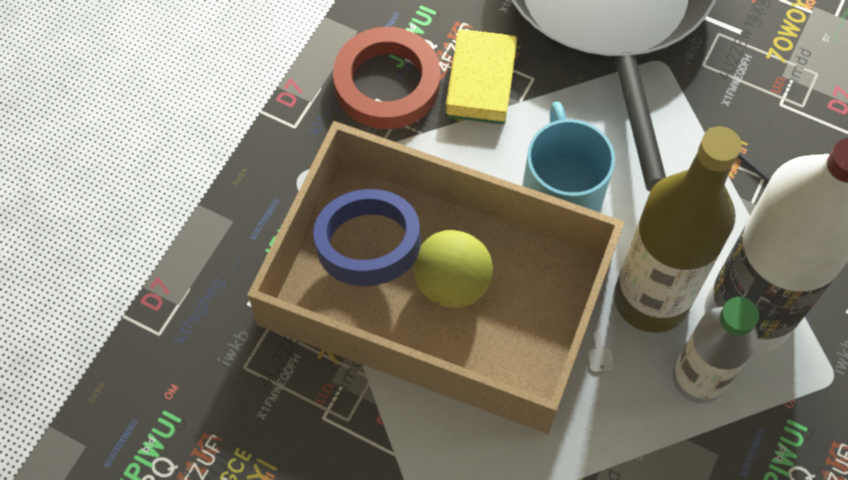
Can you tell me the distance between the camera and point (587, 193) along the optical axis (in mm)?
1144

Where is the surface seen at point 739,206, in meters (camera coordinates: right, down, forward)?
(0.323, -0.034, 1.223)

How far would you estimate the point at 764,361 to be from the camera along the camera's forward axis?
1.150 metres

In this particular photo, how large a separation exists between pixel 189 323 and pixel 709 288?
20.21 inches

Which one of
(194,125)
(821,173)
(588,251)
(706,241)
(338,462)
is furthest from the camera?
(194,125)

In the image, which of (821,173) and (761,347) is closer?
(821,173)

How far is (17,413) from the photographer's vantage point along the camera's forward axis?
1.785m

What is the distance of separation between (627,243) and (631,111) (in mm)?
134

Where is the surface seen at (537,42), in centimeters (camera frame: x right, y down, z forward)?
(12.4, -21.7, 130.9)

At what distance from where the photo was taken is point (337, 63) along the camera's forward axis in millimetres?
1268

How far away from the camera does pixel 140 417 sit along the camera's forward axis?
1125 mm

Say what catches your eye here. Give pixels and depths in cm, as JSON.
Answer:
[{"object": "key", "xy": [600, 356], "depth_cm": 114.9}, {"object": "sponge", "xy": [481, 77], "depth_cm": 125.9}]

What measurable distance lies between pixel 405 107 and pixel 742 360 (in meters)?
0.437

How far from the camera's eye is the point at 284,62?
6.745ft

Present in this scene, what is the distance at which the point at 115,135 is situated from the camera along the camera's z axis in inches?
78.43

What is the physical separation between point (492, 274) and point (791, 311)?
289 millimetres

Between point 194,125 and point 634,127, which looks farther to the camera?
point 194,125

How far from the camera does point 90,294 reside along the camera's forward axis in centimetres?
186.8
